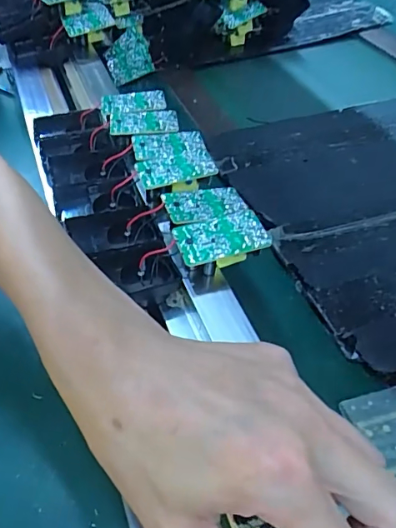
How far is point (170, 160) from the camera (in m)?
0.400
